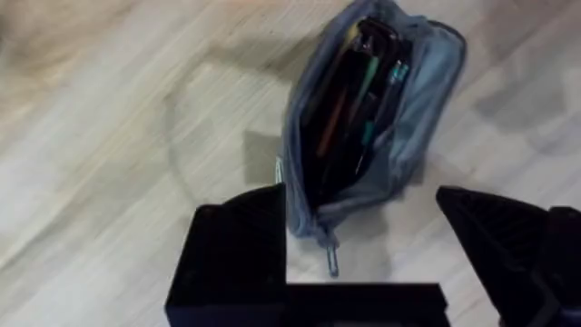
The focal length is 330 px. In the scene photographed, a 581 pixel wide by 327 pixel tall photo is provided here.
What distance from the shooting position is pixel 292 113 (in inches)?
10.11

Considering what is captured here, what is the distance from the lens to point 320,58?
0.851 ft

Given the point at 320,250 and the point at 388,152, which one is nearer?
the point at 388,152

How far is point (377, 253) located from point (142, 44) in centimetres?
32.7

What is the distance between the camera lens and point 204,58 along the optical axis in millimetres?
326

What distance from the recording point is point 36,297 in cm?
37.5

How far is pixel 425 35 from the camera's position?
0.932ft

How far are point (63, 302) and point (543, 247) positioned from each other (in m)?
0.450

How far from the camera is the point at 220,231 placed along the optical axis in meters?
0.151

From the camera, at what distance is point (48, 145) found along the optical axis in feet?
1.120

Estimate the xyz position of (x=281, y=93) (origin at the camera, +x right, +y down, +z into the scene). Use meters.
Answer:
(-0.006, -0.074, 0.333)

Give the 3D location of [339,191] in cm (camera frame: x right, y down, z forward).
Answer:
(4.6, 2.2, 30.0)

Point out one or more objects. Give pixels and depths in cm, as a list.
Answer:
- bag [363, 127]: 30.6 cm

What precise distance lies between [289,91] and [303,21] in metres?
0.067

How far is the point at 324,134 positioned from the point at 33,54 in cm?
29.5

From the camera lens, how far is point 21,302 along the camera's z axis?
0.376 metres

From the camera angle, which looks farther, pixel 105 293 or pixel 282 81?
pixel 105 293
